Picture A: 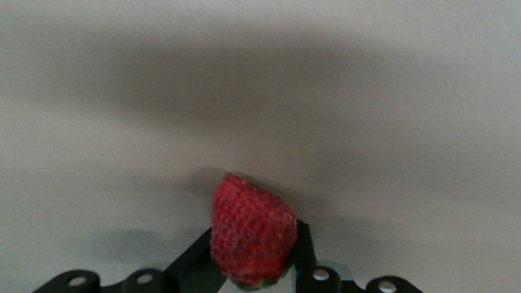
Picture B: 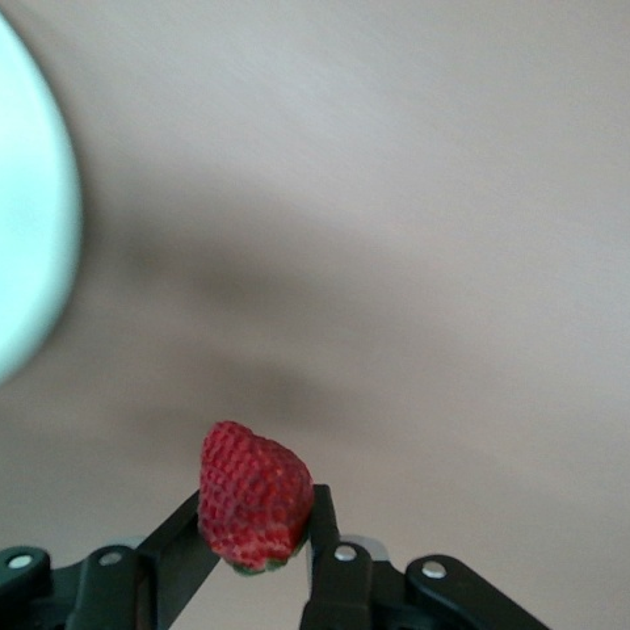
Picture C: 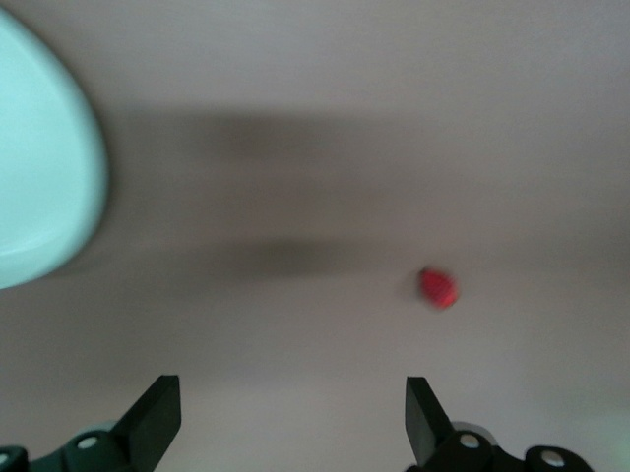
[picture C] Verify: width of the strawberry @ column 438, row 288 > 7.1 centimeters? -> No
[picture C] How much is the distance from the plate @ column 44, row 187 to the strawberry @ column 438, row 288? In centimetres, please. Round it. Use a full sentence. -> The Euclidean distance from the plate @ column 44, row 187 to the strawberry @ column 438, row 288 measures 31 centimeters.
